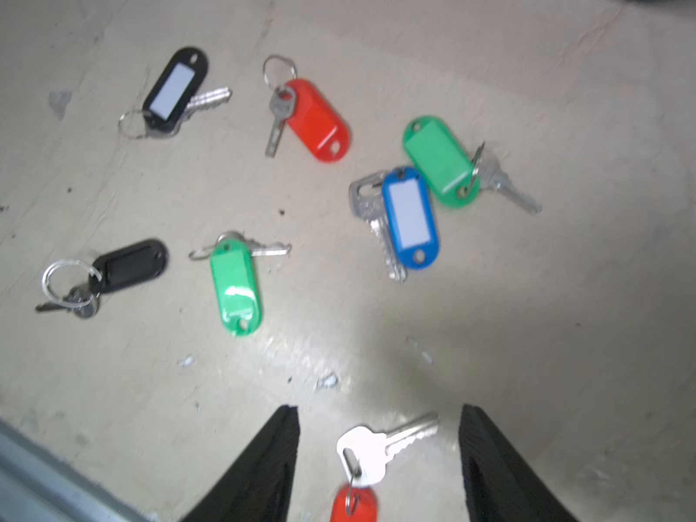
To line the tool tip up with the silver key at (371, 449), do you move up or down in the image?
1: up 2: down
2: down
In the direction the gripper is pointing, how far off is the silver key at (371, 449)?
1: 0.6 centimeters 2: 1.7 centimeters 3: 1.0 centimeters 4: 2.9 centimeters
4: 2.9 centimeters
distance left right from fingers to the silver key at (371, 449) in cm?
Left by 0.4 centimeters.
